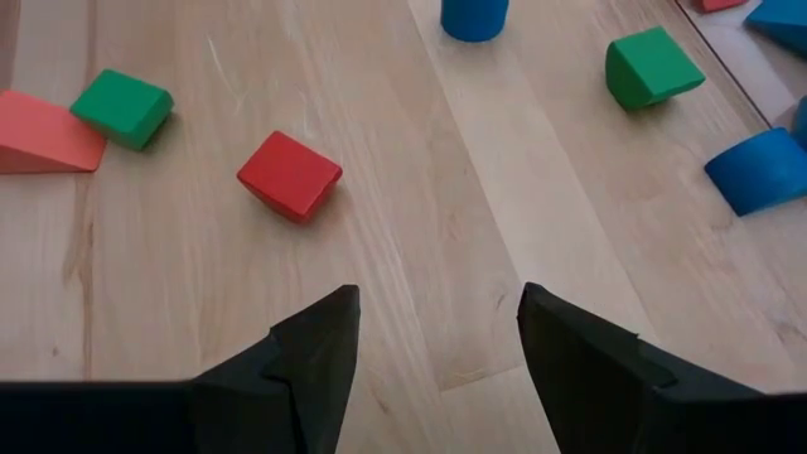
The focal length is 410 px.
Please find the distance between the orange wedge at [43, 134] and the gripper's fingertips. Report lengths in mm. About 217mm
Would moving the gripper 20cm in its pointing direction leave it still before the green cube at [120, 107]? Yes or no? No
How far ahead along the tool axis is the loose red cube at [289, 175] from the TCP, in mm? About 83mm
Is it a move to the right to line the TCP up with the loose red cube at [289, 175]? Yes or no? No
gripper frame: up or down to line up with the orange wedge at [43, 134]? Up
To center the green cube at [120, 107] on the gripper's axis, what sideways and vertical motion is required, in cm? Left: 15.1cm, then up: 4.2cm
